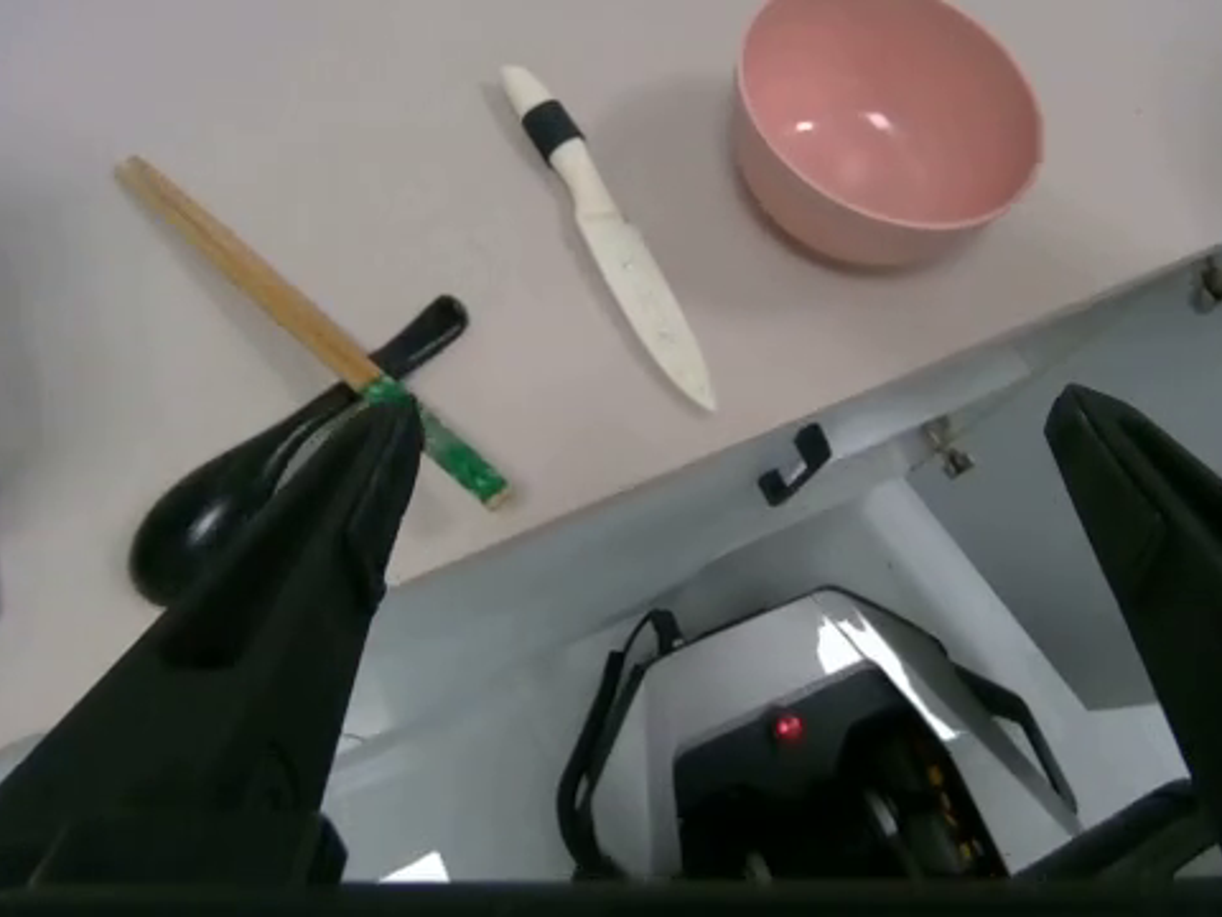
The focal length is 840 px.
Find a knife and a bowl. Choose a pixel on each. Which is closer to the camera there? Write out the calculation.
Knife: at (630, 271), depth ≈ 39.8 cm
Bowl: at (884, 113), depth ≈ 44.2 cm
Compare the depths: 39.8 < 44.2
Closer: knife
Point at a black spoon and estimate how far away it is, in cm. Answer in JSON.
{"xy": [207, 508], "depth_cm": 30.7}
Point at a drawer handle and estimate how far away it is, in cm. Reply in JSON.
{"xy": [777, 482], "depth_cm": 51.9}
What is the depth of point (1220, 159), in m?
0.519
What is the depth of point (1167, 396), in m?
0.760
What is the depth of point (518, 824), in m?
1.008
